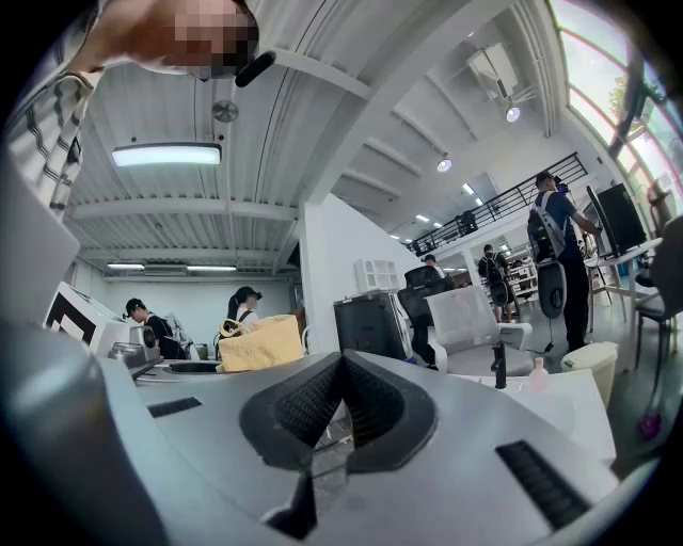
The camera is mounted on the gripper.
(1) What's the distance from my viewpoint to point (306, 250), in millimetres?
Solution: 1862 mm
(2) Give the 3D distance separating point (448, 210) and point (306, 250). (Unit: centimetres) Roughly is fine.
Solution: 672 cm
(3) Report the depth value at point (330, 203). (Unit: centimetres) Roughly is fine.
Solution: 340 cm
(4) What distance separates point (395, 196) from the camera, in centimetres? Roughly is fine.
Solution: 668 cm
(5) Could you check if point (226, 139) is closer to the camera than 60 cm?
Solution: no
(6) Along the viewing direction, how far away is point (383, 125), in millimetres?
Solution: 3810 mm
